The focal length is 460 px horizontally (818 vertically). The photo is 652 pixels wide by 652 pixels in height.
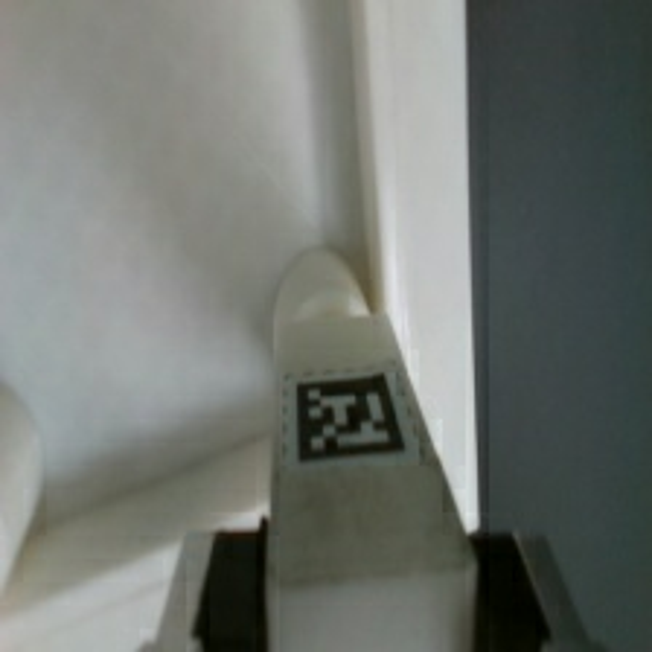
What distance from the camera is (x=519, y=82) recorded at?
0.525 feet

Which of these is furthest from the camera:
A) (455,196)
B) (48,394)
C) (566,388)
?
(566,388)

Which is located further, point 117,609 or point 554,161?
point 554,161

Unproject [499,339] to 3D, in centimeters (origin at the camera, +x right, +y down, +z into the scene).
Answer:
(6.5, 0.4, 17.9)

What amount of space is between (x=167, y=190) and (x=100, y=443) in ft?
0.186

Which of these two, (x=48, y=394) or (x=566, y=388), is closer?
(x=48, y=394)

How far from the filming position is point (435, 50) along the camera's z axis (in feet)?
0.408

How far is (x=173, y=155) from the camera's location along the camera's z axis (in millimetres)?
145

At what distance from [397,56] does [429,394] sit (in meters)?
0.059

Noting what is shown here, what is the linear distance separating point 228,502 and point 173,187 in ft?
0.197

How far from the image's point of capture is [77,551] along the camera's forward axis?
0.502 ft

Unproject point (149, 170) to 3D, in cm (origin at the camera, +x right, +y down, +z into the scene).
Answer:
(-5.7, -2.7, 14.5)

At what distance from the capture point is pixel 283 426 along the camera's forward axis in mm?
86

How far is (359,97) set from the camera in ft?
0.461

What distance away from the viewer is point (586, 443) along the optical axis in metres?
0.195

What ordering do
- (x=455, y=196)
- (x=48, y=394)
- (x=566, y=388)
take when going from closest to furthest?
(x=455, y=196), (x=48, y=394), (x=566, y=388)

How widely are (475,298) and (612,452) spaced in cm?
8.0

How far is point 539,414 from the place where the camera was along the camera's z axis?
18.9 cm

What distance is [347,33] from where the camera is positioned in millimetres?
144

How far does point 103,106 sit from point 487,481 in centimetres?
16.2

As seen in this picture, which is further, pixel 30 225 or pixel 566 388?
pixel 566 388

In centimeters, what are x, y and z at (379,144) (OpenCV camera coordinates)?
(1.4, -2.8, 12.7)

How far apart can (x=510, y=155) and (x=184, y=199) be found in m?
0.113
